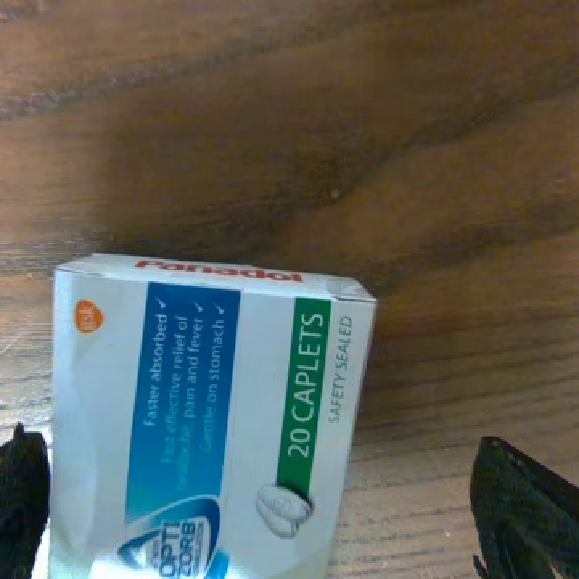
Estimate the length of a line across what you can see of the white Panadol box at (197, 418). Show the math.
True span ≈ 4.8 cm
Edge pixels: (53, 415), (352, 423)
Apparent span = √((352 - 53)² + (423 - 415)²) = 299 px
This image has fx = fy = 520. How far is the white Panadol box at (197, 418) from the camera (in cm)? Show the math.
Distance = focal length × true span / apparent span = 520 × 4.8 / 299 = 8.3 cm
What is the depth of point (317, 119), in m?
0.104
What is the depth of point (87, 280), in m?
0.081
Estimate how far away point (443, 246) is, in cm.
10.8
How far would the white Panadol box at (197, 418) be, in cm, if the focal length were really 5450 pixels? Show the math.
Distance = focal length × true span / apparent span = 5450 × 4.8 / 299 = 87.5 cm
